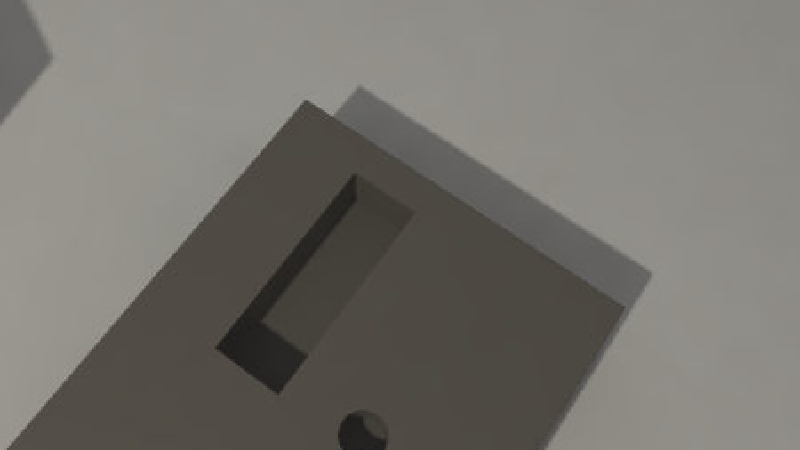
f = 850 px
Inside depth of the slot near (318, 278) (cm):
2.1
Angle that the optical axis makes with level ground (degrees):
68
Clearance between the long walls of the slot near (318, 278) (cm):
2.3
